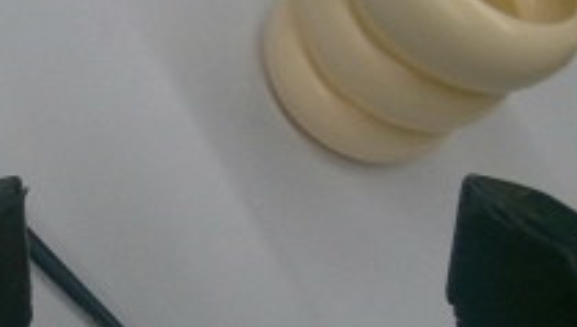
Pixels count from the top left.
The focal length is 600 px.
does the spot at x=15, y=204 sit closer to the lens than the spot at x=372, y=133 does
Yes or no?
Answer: Yes
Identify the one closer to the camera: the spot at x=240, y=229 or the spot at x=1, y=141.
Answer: spot at x=1, y=141
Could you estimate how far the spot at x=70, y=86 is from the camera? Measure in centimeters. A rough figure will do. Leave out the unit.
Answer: 24
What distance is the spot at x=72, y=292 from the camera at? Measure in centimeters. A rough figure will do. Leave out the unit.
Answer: 20
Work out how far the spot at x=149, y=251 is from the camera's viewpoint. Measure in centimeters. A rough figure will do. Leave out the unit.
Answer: 23
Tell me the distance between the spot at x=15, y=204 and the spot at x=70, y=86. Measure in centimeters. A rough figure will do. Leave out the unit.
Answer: 16
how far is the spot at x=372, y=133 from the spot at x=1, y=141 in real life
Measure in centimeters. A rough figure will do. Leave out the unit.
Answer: 15
